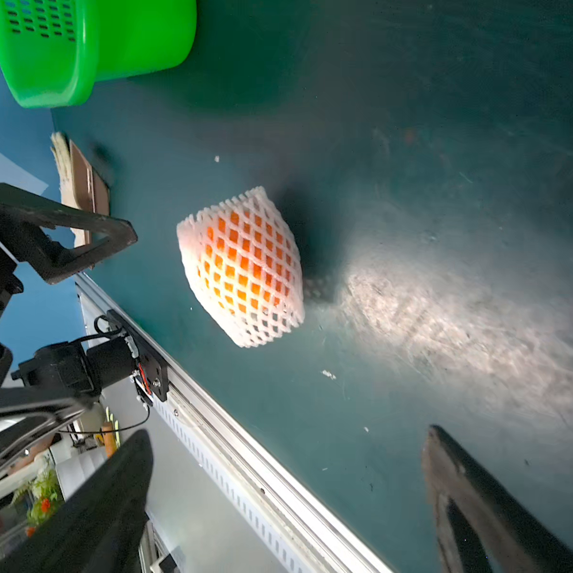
Is the perforated green plastic basket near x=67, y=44 leftward or rightward of the gripper? Tell me briefly.
Left!
What up/down adjustment of the end effector, in its own frame, centers it on the perforated green plastic basket? Tell me briefly.
13.5 centimetres up relative to the gripper axis.
Still short of the perforated green plastic basket after the jaws advance 20 centimetres straight ahead? (yes/no)
Yes
